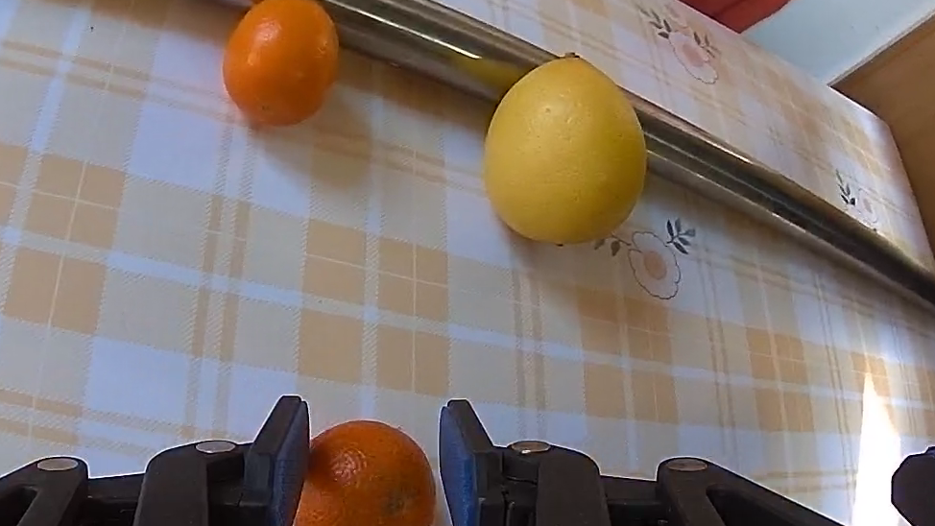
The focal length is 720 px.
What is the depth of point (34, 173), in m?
0.183
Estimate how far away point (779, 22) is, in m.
0.682
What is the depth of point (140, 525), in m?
0.078
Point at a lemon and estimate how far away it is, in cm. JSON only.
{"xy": [566, 139], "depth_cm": 21.5}
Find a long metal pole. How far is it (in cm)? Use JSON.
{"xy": [449, 44], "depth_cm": 24.3}
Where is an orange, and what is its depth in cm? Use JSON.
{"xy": [370, 490], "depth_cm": 15.7}
